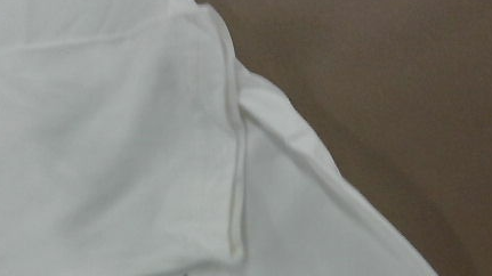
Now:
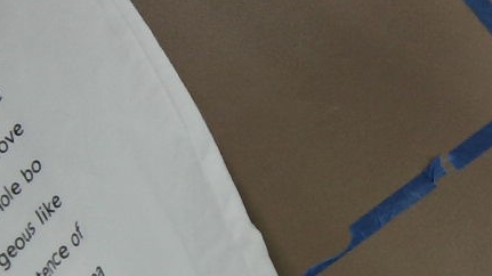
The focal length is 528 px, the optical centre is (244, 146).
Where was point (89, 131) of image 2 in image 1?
out of view
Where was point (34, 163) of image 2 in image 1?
out of view
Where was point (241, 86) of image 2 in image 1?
out of view
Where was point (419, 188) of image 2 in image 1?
out of view
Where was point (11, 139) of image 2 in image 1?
out of view
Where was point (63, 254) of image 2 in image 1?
out of view
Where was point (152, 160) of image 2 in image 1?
out of view
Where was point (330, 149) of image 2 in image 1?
out of view
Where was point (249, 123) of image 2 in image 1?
out of view
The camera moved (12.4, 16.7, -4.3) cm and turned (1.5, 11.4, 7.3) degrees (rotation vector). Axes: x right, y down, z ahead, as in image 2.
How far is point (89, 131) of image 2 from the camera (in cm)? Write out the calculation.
In image 1: out of view, so can't triangulate
Depth ≈ 25.8 cm
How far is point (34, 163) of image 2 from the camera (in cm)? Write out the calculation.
In image 1: out of view, so can't triangulate
Depth ≈ 26.6 cm
